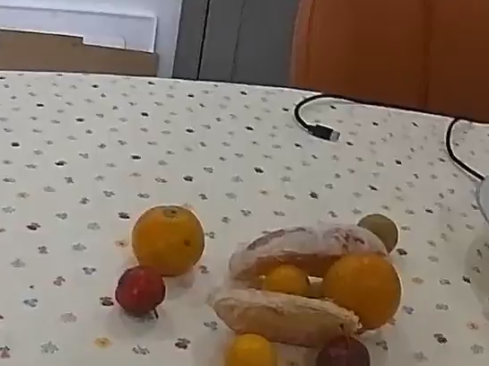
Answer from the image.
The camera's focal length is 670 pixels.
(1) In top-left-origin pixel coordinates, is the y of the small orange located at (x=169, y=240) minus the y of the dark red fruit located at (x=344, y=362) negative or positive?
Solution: Negative.
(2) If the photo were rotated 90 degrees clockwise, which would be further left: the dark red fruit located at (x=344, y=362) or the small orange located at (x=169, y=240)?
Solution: The dark red fruit.
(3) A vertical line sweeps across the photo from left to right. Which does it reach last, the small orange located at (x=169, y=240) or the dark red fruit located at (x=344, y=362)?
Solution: The dark red fruit.
